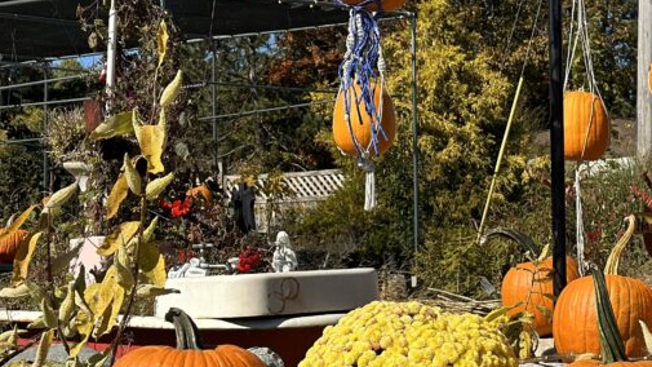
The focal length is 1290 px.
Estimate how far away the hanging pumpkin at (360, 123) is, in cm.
557.0
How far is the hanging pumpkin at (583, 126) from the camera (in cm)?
663.7
